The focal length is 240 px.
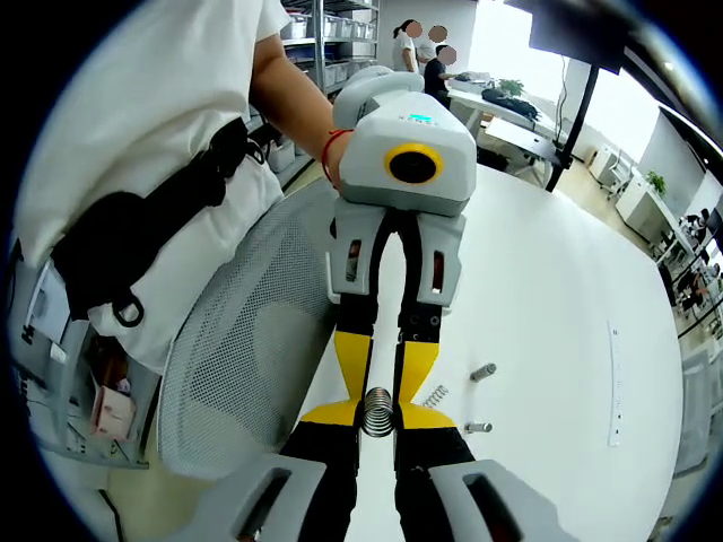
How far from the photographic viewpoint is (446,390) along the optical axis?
29.9cm

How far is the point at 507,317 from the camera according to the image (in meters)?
0.359

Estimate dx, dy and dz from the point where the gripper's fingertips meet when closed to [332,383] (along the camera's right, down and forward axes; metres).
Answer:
(-0.058, 0.066, 0.180)

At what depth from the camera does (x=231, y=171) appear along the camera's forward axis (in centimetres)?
18.1

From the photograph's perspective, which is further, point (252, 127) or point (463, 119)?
point (463, 119)

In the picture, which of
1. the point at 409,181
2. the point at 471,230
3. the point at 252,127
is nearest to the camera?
the point at 409,181

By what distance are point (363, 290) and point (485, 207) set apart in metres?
0.508

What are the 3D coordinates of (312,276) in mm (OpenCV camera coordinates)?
(-92, -20, 361)

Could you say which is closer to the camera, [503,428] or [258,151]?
[258,151]

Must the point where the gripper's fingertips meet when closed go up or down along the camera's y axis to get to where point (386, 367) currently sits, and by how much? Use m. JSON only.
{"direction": "down", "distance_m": 0.047}

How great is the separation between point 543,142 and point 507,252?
0.729m

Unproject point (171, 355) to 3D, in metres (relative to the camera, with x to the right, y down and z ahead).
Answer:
(-0.208, 0.068, 0.176)

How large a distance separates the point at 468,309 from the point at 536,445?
0.258m

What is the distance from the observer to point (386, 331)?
347mm

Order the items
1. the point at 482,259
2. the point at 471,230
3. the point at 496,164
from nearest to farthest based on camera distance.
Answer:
the point at 482,259, the point at 471,230, the point at 496,164

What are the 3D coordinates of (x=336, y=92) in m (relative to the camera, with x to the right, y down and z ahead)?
(-0.364, -1.998, 1.797)

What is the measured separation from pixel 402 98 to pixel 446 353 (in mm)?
318

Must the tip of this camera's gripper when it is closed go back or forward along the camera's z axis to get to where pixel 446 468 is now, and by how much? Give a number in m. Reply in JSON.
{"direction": "back", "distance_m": 0.069}

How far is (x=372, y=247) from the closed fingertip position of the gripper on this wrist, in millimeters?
87

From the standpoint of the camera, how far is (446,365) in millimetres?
320

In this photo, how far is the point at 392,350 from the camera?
0.332m

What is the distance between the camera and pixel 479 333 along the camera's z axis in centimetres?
34.5

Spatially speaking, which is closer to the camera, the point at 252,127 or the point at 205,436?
the point at 205,436

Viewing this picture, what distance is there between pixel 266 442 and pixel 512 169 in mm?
2628

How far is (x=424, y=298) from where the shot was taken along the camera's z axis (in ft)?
0.439

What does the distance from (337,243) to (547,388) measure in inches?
15.39

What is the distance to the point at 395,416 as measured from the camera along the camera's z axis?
99 mm
